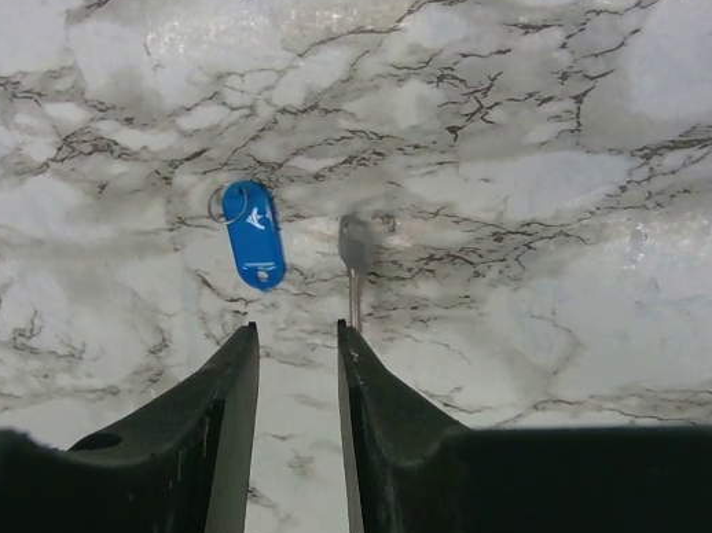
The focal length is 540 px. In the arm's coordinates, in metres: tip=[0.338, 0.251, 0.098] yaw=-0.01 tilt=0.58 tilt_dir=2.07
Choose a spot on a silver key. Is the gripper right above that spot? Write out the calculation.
Silver key: at (353, 235)
Where the gripper would land: (364, 248)
Gap right in the image ≈ -0.004 m
Gap up in the image ≈ 0.005 m
Image right, in the arm's axes = (cos(yaw), sin(yaw)) = (cos(-0.01), sin(-0.01)) = (1.000, -0.010)
Image up, in the arm's axes = (-sin(yaw), cos(yaw)) = (0.010, 1.000)
Move = gap right × image right + gap up × image up = -0.004 × (1.000, -0.010) + 0.005 × (0.010, 1.000) = (-0.004, 0.005) m
New position = tip + move = (0.338, 0.251) + (-0.004, 0.005) = (0.334, 0.256) m
Length of the move = √((-0.004)² + 0.005²) = 0.006 m
Lined up (within 0.02 m)? 0.006 < 0.02, so yes
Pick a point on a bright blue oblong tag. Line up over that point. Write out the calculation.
Bright blue oblong tag: at (248, 205)
Where the gripper would land: (364, 248)
Gap right in the image ≈ -0.049 m
Gap up in the image ≈ 0.016 m
Image right, in the arm's axes = (cos(yaw), sin(yaw)) = (cos(-0.01), sin(-0.01)) = (1.000, -0.010)
Image up, in the arm's axes = (-sin(yaw), cos(yaw)) = (0.010, 1.000)
Move = gap right × image right + gap up × image up = -0.049 × (1.000, -0.010) + 0.016 × (0.010, 1.000) = (-0.049, 0.016) m
New position = tip + move = (0.338, 0.251) + (-0.049, 0.016) = (0.289, 0.267) m
Length of the move = √((-0.049)² + 0.016²) = 0.052 m
Lined up before the move (within 0.02 m)? 0.052 ≥ 0.02, so no
